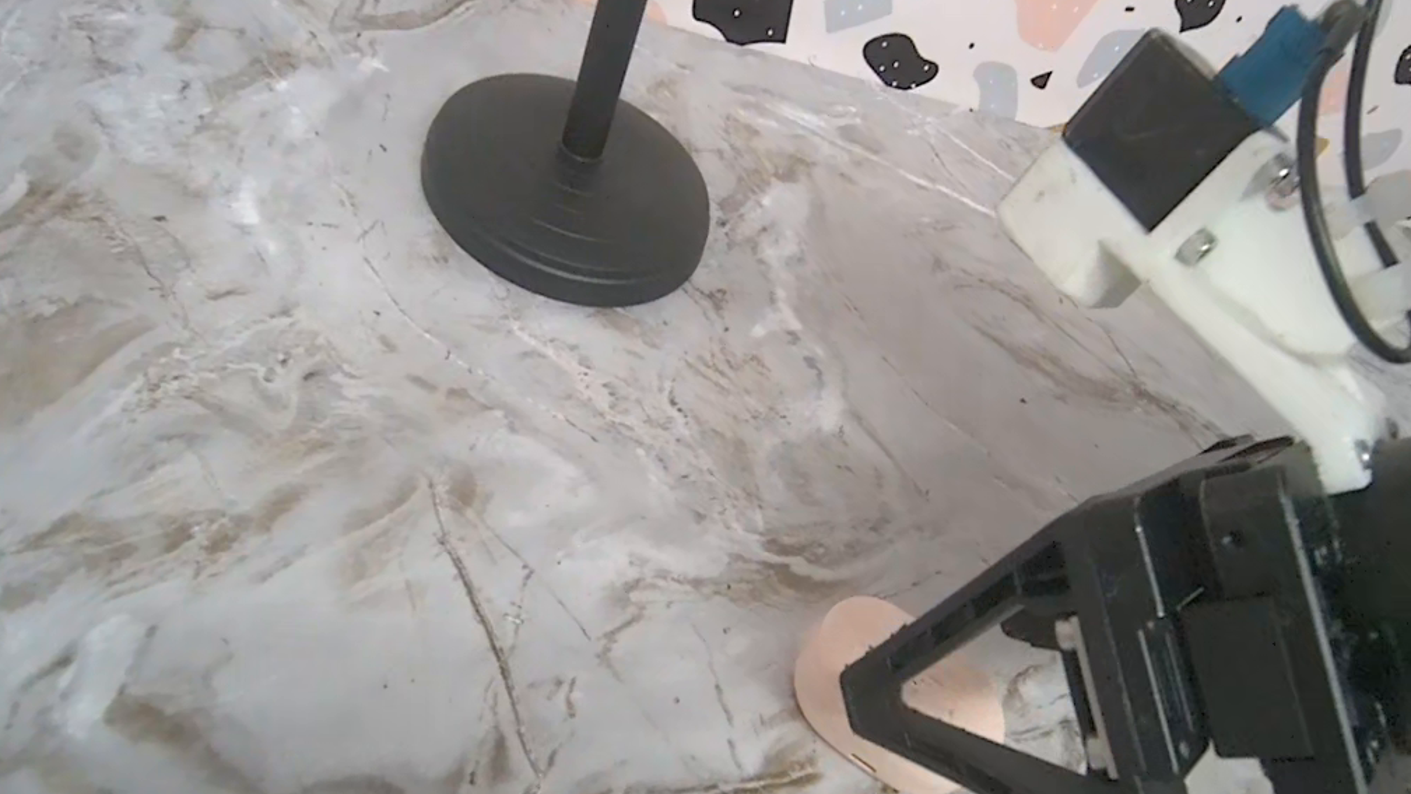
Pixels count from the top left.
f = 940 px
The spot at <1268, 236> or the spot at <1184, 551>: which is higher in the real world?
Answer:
spot at <1268, 236>
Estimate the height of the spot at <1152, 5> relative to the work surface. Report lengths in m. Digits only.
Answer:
0.064
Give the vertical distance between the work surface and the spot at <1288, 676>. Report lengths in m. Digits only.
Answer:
0.129
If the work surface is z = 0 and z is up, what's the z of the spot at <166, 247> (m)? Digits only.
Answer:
0.000
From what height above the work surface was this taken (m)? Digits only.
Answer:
0.232
